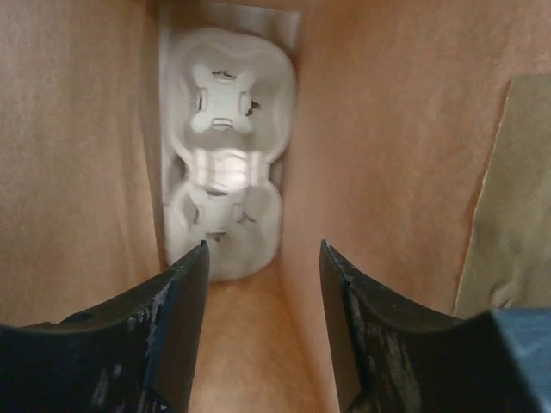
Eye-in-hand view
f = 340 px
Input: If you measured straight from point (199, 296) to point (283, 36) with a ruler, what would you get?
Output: 24.2 centimetres
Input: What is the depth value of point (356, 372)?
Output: 8.2 centimetres
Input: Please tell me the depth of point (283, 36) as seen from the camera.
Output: 28.6 centimetres
